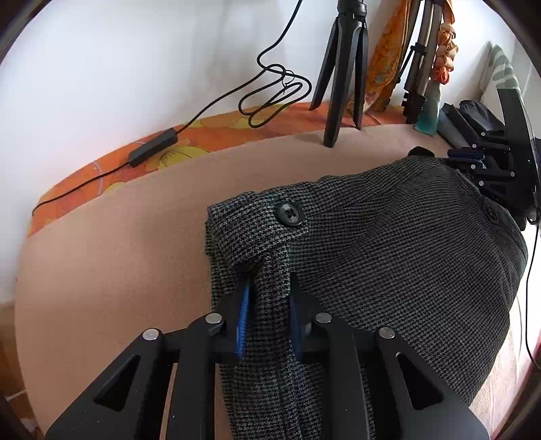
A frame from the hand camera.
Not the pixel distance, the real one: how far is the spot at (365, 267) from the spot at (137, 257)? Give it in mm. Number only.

173

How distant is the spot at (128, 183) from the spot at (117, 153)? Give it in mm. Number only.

92

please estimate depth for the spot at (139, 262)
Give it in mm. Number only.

145

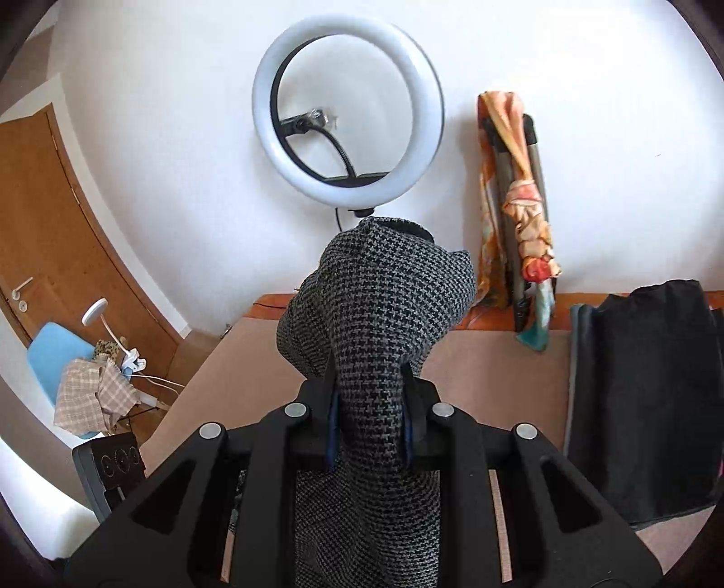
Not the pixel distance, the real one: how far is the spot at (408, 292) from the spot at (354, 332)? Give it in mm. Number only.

24

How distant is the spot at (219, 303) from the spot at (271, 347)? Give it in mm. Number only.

622

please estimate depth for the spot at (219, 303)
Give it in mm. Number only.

1055

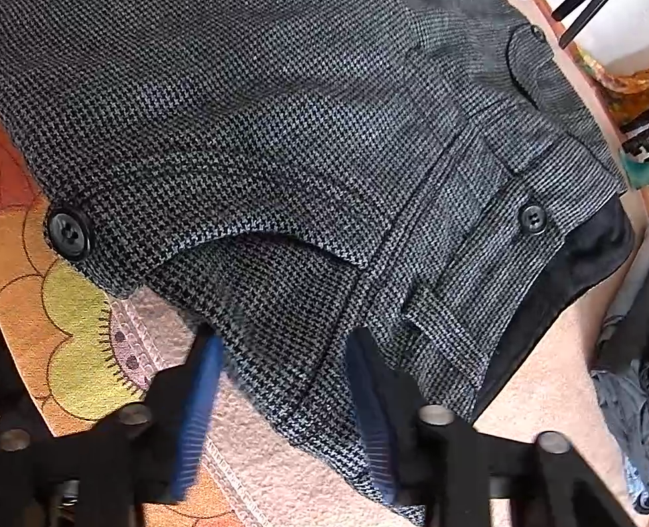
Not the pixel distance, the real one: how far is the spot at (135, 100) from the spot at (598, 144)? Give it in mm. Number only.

345

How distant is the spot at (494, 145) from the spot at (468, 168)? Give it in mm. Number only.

30

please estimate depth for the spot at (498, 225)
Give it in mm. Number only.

205

